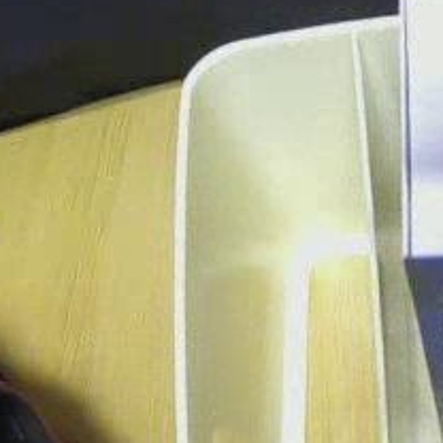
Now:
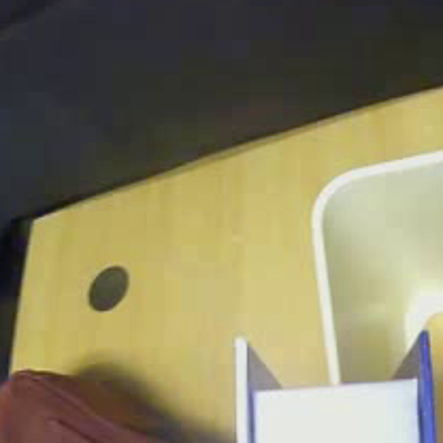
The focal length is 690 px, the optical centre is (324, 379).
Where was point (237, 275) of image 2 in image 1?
[105, 218]
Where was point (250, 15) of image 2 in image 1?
out of view
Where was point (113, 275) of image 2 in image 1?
out of view
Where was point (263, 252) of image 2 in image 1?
[137, 194]
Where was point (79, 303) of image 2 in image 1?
out of view
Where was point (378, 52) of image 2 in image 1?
out of view
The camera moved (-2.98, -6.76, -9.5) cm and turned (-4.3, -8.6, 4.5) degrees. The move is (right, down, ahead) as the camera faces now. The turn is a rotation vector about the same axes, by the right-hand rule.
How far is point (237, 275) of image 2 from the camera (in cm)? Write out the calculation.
In image 1: (105, 218)
Lens distortion: too large to triangulate
Depth by eye ≈ 63.2 cm
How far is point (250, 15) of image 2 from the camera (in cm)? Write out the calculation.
In image 1: out of view, so can't triangulate
Depth by eye ≈ 42.8 cm
